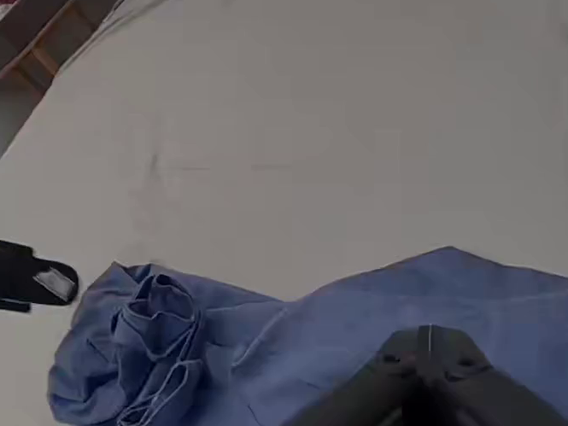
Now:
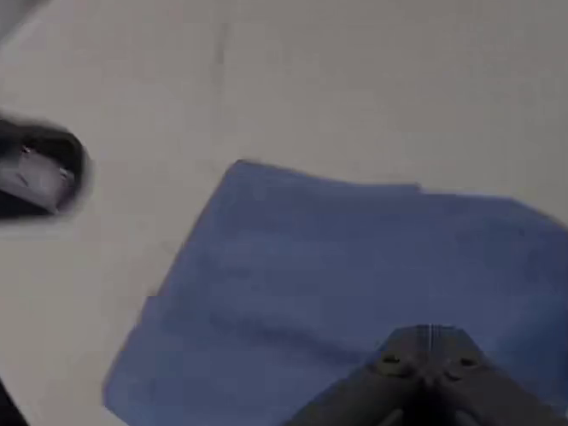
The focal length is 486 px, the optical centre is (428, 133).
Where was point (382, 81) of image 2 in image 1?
[277, 158]
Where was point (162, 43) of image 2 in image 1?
[112, 163]
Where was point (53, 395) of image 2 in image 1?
out of view
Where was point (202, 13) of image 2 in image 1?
[140, 131]
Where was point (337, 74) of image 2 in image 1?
[244, 160]
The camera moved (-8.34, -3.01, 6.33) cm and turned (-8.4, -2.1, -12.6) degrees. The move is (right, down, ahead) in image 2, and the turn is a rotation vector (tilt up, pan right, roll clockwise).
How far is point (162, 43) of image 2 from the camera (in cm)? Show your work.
Same point in image 1: (112, 163)
Lens distortion: too large to triangulate
Depth ≈ 53.5 cm
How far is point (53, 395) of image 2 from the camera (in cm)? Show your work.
Same point in image 1: out of view, so can't triangulate
Depth ≈ 26.8 cm
